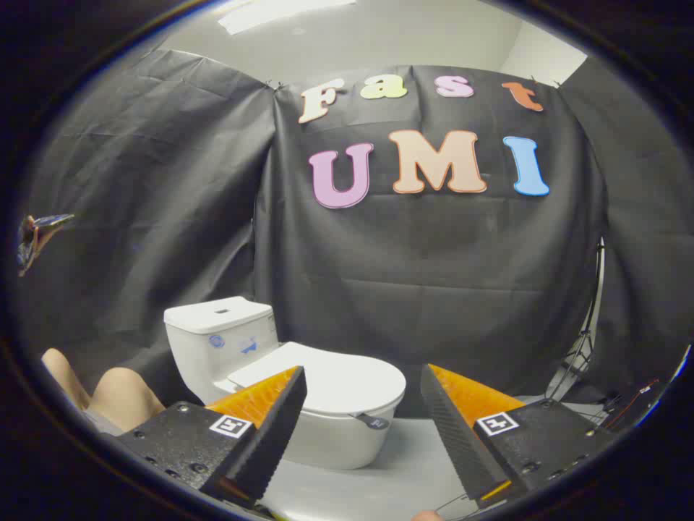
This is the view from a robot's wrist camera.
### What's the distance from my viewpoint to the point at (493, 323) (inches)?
The depth is 20 inches.

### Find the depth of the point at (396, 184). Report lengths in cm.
Roughly 59 centimeters from the viewpoint.

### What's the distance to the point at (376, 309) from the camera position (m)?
Roughly 0.62 meters from the viewpoint.

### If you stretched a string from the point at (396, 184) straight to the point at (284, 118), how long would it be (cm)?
Approximately 58 centimeters.

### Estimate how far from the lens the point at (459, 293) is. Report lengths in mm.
About 550 millimeters from the camera.

